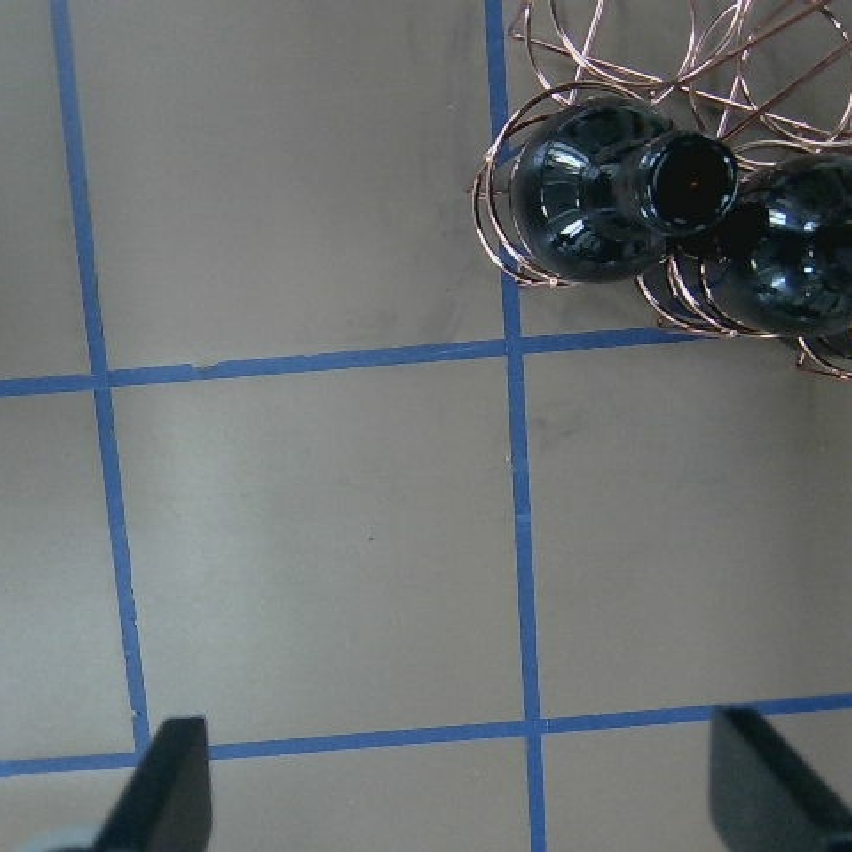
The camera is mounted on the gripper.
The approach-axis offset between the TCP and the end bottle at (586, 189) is 149 millimeters.
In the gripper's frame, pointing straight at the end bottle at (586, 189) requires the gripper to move up.
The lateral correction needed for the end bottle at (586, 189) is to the right.
